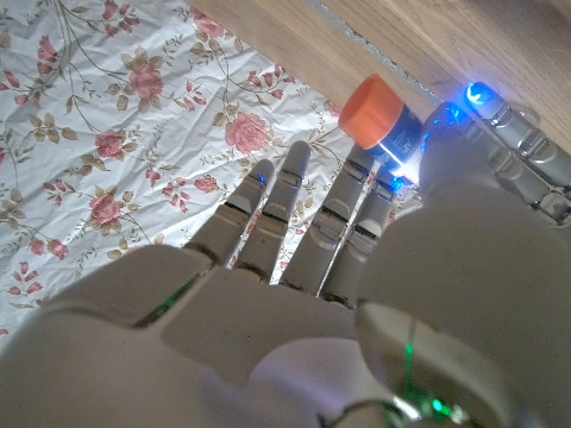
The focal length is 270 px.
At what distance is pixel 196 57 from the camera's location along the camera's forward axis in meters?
0.525

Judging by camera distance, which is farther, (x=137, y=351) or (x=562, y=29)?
(x=562, y=29)

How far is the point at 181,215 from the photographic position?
1.894ft

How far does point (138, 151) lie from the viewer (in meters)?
0.545

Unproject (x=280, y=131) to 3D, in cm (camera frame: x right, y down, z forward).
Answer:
(-0.8, -16.2, 57.7)

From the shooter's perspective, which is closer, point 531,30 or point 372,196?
point 372,196

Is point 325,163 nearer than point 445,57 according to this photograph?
No

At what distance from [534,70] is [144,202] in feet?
2.012

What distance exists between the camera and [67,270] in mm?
569

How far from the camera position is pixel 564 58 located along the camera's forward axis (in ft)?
0.634

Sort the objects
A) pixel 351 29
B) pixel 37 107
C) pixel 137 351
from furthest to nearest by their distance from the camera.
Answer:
pixel 37 107 → pixel 351 29 → pixel 137 351

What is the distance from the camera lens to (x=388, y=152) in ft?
0.408

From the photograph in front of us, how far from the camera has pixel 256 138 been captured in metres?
0.572

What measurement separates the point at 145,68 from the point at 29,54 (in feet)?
0.554

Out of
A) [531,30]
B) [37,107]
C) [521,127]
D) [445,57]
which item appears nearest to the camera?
[521,127]

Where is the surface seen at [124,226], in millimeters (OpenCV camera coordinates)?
(-315, 24, 565)

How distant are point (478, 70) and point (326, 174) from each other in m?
0.371

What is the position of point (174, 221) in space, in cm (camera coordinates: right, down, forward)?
(-22.5, 1.6, 57.7)

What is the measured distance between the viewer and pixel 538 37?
7.50 inches

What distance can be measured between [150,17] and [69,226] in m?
0.385

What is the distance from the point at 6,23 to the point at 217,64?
1.025 feet

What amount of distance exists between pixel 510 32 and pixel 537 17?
2.3 cm

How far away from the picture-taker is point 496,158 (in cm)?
17.2
